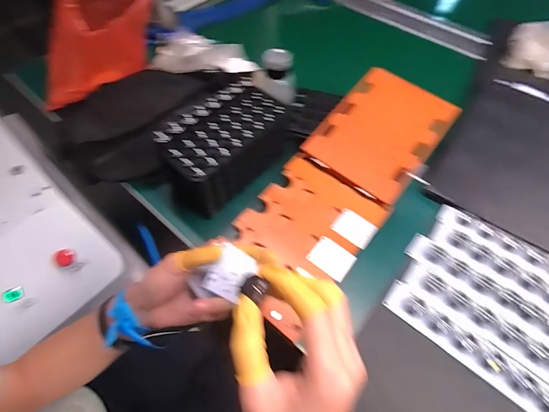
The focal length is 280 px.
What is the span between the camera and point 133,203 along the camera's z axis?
0.658 meters

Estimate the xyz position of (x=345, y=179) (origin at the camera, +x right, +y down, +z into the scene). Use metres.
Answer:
(0.113, -0.043, 0.447)

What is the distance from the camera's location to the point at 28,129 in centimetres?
83.9

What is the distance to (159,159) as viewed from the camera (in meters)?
0.463

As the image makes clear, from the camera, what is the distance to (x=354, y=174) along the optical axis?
1.467 ft

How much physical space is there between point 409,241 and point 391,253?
0.034 metres

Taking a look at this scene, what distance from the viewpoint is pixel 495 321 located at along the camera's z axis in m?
0.362

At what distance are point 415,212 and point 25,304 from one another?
0.662 m

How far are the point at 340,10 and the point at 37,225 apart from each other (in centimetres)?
92.7

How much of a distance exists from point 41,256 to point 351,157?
53.7 cm

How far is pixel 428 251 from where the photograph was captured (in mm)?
422

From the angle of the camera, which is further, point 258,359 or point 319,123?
point 319,123

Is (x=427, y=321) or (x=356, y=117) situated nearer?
(x=427, y=321)

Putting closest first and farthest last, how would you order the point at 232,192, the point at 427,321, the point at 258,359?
the point at 258,359
the point at 427,321
the point at 232,192

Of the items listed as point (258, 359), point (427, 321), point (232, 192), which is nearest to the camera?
point (258, 359)

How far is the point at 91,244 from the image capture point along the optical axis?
50.0cm

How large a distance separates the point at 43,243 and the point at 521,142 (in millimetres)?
853

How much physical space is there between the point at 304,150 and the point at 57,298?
497 millimetres

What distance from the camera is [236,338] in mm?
178

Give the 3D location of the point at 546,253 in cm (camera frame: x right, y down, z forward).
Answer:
(40.4, 6.9, 42.2)

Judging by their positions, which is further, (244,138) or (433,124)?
(433,124)

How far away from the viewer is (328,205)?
0.436m

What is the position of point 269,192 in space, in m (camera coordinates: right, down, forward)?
(-0.007, -0.021, 0.439)
